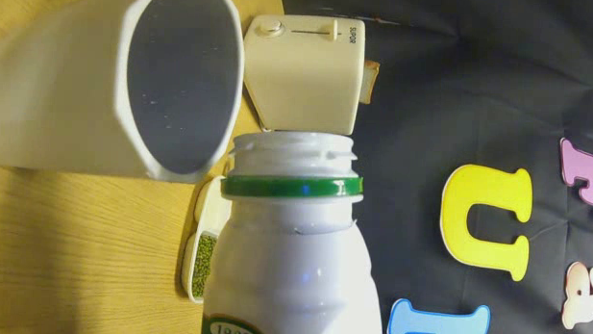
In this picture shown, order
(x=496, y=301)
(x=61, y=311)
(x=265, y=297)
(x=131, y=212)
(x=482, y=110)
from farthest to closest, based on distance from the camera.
(x=482, y=110), (x=496, y=301), (x=131, y=212), (x=61, y=311), (x=265, y=297)

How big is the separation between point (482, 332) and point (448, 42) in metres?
1.09

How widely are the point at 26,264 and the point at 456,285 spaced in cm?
82.7

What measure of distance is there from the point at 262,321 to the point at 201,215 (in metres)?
0.34

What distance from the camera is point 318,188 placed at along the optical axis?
76 millimetres

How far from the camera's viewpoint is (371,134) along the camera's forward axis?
32.17 inches

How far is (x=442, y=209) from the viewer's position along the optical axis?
0.74 meters

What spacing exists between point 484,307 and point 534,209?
380 millimetres

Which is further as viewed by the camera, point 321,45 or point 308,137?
point 321,45

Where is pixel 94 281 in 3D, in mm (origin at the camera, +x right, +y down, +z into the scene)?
(-166, 96, 202)

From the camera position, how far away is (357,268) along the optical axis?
78mm

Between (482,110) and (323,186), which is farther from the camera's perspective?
(482,110)

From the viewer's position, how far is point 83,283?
7.35 inches

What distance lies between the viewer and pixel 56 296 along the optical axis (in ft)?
0.51

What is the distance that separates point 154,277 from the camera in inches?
11.99

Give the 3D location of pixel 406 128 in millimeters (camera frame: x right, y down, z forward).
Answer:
(296, -131, 829)

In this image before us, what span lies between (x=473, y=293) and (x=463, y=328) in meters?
0.11

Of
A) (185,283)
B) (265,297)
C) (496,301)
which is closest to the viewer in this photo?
(265,297)

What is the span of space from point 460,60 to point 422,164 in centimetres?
52.8

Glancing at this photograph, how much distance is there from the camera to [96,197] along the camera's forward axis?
212 millimetres

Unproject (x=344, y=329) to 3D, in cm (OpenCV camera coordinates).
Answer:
(1.2, 4.6, 6.8)

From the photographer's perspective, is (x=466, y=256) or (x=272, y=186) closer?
(x=272, y=186)

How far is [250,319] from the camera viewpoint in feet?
0.22
